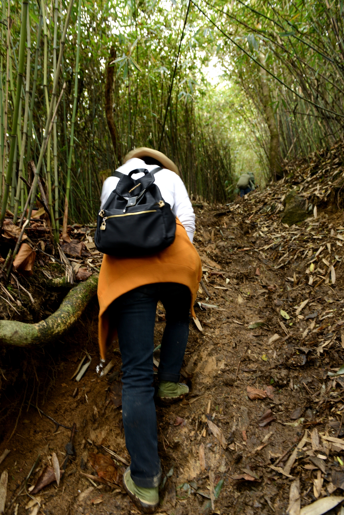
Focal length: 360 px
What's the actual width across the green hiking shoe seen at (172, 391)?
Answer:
0.09 metres
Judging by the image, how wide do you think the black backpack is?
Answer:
0.26 metres
